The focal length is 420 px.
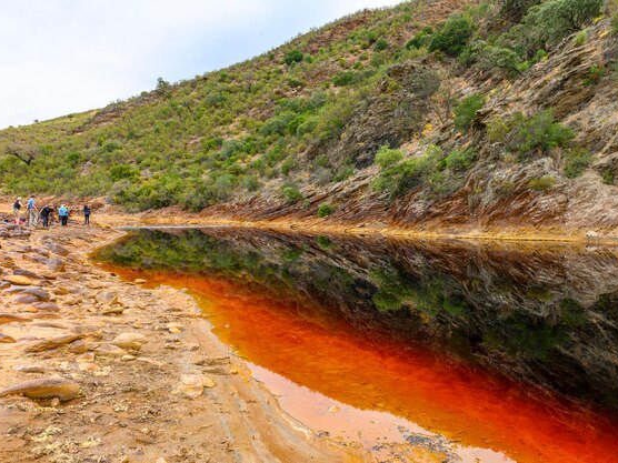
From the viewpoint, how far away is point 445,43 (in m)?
50.2

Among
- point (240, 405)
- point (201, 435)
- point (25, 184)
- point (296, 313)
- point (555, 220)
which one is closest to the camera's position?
point (201, 435)

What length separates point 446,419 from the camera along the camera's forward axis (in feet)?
18.7

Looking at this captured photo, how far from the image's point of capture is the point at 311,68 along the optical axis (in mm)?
78138

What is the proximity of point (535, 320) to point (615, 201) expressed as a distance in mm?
17685

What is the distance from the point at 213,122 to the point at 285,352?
2821 inches

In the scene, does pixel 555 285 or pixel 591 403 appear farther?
pixel 555 285

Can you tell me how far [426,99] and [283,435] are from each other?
44.8 meters

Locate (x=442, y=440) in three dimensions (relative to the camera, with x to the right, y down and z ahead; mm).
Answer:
(1672, 2607, 5187)

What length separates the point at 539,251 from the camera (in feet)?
65.3

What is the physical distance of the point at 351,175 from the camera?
4349 centimetres

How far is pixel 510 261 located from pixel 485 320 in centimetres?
863

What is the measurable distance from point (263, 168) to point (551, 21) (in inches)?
1355

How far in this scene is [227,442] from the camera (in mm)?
4670

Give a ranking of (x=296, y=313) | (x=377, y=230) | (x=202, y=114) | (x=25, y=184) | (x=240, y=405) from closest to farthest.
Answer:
(x=240, y=405) → (x=296, y=313) → (x=377, y=230) → (x=25, y=184) → (x=202, y=114)

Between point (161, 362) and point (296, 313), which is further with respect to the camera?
point (296, 313)

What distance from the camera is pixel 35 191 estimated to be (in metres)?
63.8

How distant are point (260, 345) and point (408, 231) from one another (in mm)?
26346

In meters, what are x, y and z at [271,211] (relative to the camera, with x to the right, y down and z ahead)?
(-4.20, -2.27, 47.63)

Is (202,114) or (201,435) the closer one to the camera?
(201,435)

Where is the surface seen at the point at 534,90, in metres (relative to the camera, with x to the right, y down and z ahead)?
(17.20, -10.79, 31.58)

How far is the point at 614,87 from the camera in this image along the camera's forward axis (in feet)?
89.1

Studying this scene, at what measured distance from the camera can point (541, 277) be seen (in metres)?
13.8
